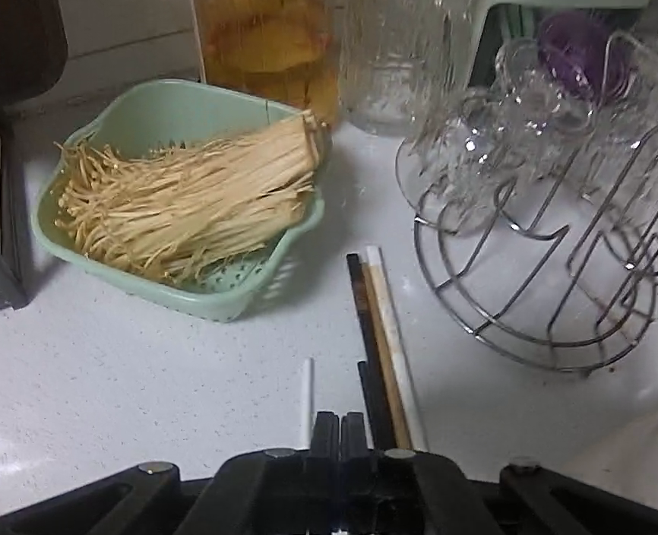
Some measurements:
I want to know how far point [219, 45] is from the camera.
305 millimetres
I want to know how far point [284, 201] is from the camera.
258 millimetres
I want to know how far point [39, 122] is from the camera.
384 millimetres
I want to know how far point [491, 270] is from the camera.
337 millimetres
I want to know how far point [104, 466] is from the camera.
256 millimetres
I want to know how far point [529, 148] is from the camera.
267 millimetres
